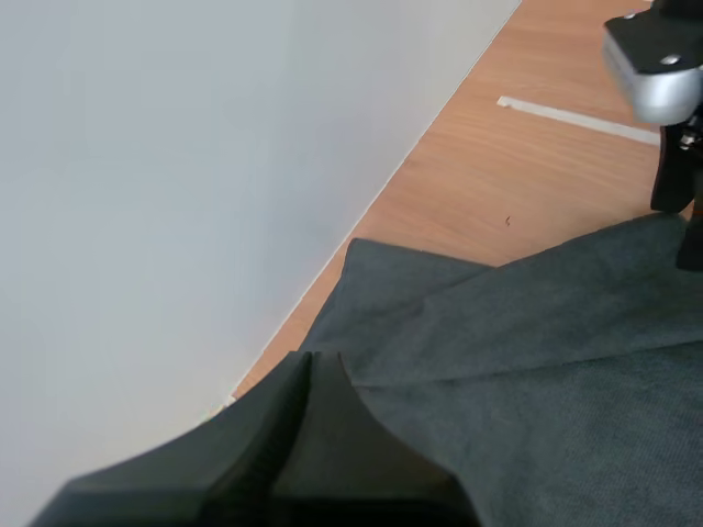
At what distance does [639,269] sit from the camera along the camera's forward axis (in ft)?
1.099

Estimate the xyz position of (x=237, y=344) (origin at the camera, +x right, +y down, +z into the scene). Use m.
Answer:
(-0.125, 0.090, 0.448)

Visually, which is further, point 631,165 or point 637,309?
point 631,165

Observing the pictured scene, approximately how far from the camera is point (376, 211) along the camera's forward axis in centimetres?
49.6

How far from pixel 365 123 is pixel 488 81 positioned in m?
0.174

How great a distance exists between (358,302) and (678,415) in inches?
11.04

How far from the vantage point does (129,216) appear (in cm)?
30.0

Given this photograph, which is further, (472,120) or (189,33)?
(472,120)

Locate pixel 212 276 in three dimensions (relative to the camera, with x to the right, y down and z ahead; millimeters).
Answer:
(-129, 16, 382)

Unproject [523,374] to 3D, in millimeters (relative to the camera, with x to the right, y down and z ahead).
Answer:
(136, 96, 351)

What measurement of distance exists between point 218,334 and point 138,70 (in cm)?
24.8

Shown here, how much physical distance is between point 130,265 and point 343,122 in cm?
22.6

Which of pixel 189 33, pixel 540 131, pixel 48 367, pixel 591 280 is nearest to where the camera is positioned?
pixel 189 33

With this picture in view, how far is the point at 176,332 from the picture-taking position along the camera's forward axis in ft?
1.250

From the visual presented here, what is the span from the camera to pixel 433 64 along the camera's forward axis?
46.5cm

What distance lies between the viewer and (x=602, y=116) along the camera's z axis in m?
0.418

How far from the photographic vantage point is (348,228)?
1.618ft

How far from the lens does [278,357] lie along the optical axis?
474 mm

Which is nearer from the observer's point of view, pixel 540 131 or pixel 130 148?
pixel 130 148

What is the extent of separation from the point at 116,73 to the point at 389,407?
0.333 m

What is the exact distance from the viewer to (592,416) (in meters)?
0.317

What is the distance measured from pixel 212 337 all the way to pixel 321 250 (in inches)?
5.71

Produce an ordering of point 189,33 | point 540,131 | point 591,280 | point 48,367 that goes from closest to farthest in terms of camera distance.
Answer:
point 189,33 → point 48,367 → point 591,280 → point 540,131
